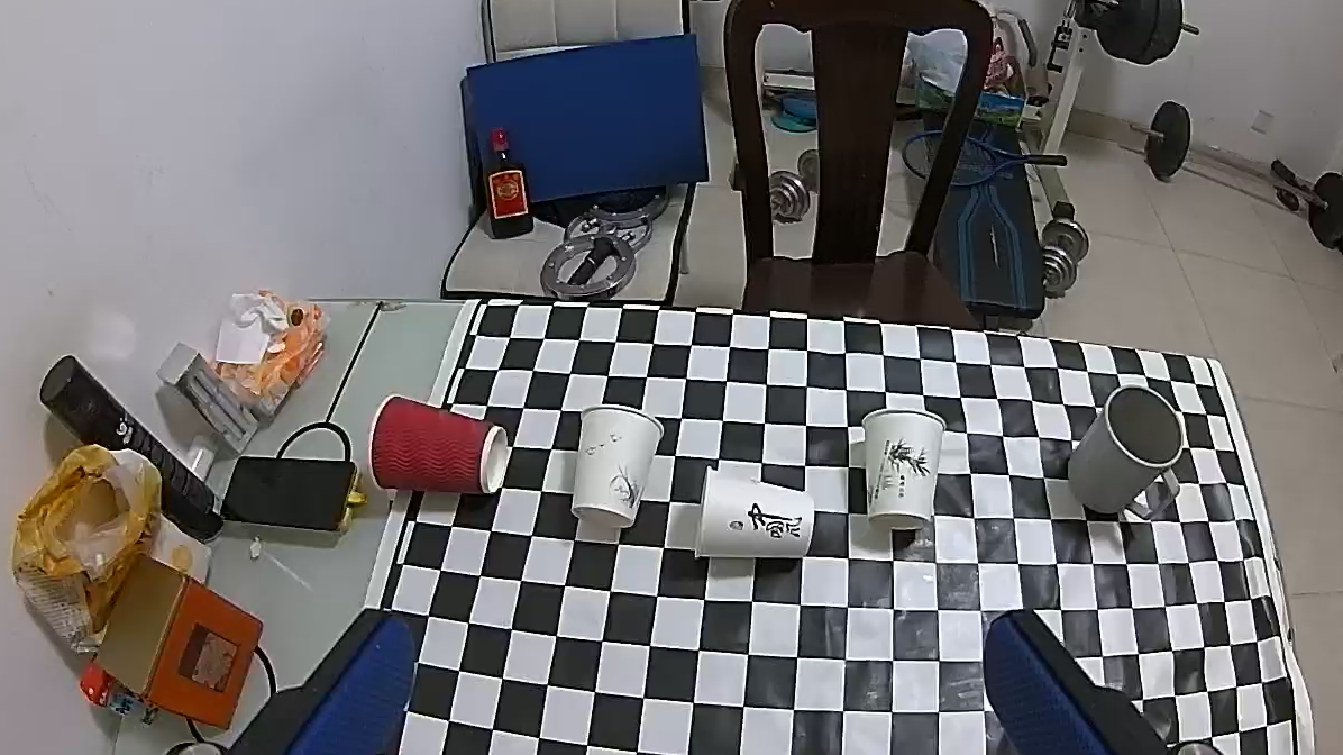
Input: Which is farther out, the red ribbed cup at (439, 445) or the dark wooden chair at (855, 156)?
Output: the dark wooden chair
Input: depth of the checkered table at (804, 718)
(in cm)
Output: 48.4 centimeters
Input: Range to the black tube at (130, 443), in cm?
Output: 45.5 centimeters
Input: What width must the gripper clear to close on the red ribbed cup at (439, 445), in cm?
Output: 7.2 centimeters
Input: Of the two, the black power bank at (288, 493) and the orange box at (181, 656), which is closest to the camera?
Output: the orange box
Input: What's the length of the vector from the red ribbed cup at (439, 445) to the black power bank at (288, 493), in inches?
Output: 7.5 inches
